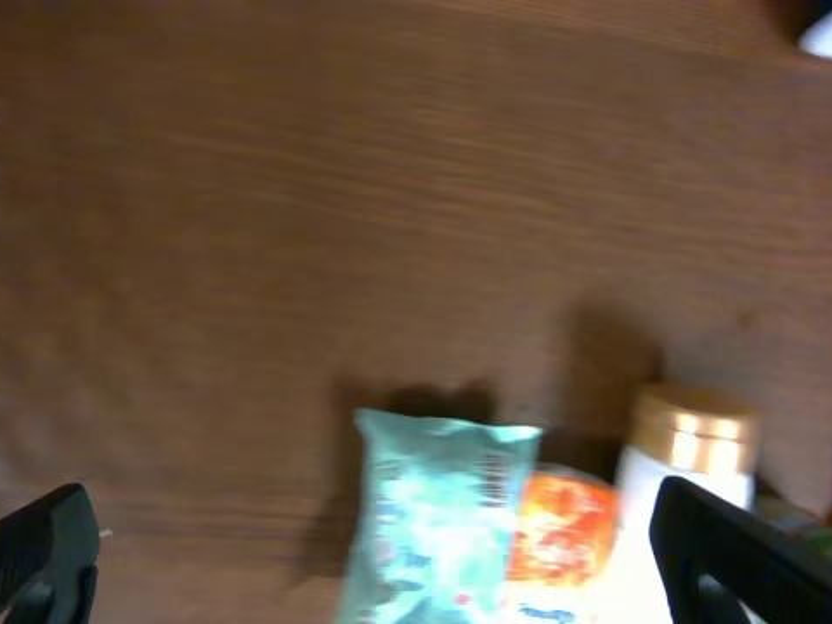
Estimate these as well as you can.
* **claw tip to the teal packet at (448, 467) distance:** 15.6 centimetres
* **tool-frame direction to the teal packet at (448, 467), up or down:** down
